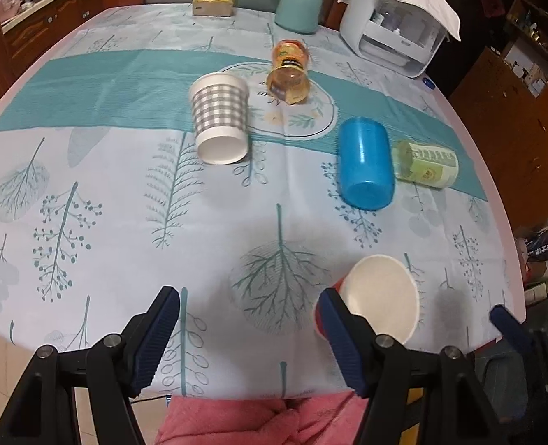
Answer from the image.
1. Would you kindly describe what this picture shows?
Several cups in different colours, some upside down and some on their sides, are on a table with a leaf-patterned covering, with black gripper fingers in the foreground.
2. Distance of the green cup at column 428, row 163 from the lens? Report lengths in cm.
32 centimetres
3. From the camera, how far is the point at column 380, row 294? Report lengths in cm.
19 centimetres
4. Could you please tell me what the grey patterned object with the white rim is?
It is a paper cup turned upside down.
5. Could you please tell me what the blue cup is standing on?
A table with a leaf-patterned cloth
